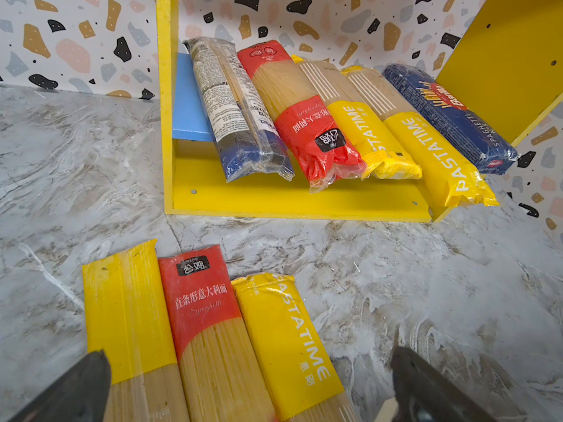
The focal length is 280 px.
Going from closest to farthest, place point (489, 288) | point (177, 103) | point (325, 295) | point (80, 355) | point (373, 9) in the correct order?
point (80, 355)
point (177, 103)
point (325, 295)
point (489, 288)
point (373, 9)

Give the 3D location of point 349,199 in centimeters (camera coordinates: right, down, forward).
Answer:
(12.3, -1.9, 53.6)

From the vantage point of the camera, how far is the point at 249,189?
0.479 metres

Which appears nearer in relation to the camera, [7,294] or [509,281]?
[7,294]

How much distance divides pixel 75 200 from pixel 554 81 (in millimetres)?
675

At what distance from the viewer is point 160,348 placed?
0.277 metres

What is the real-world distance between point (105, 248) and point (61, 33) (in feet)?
1.361

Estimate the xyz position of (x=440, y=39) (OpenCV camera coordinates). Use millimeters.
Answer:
(375, -382, 714)

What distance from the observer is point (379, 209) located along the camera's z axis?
0.544 m

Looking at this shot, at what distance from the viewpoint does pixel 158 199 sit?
42.6cm

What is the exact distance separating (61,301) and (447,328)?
1.673 ft

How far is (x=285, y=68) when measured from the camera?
408 mm

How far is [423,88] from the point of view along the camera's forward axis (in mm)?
506

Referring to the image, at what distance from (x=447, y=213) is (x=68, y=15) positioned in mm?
777

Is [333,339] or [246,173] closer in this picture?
[246,173]

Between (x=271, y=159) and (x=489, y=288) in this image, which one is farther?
(x=489, y=288)

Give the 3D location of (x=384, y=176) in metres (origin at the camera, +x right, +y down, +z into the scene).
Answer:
(0.120, -0.039, 0.349)

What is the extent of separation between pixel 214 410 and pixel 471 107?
1.879 ft

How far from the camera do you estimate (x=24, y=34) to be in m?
0.465

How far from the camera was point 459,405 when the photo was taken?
73mm

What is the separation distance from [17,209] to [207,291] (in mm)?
288

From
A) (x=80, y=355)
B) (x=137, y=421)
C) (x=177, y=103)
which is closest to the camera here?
(x=137, y=421)

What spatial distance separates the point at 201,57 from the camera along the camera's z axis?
376 millimetres
